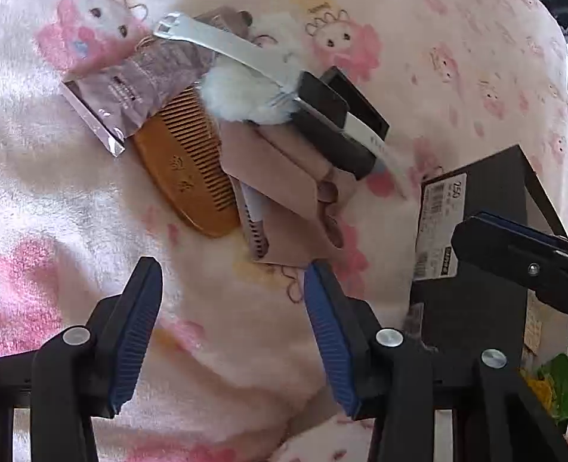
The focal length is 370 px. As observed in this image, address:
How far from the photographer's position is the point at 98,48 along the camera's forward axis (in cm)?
15.1

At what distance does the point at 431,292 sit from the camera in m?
0.26

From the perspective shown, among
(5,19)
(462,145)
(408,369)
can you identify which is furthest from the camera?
(462,145)

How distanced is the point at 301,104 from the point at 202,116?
0.06m

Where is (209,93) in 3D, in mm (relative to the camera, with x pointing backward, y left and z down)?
(-180, 39, -72)

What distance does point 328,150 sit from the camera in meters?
0.23

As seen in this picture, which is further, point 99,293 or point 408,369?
point 99,293

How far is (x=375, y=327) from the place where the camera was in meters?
0.09

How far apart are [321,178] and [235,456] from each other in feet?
0.56

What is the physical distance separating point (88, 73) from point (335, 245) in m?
0.17

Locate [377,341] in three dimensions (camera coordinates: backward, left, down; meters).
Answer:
(-0.080, -0.022, 0.026)

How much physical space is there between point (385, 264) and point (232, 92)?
0.521 ft

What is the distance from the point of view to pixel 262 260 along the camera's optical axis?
197mm

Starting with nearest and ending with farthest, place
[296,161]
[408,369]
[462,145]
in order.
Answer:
[408,369] → [296,161] → [462,145]

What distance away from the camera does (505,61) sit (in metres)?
0.59

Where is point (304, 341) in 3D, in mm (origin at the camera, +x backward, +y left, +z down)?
(-205, -13, 63)

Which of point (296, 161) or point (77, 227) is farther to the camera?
point (296, 161)

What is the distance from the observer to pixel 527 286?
0.379ft

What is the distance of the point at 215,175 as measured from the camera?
0.19m

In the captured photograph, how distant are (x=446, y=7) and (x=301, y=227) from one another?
0.50 m

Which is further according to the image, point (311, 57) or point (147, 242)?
point (311, 57)

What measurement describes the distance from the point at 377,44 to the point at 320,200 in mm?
179

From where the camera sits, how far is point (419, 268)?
0.930 feet
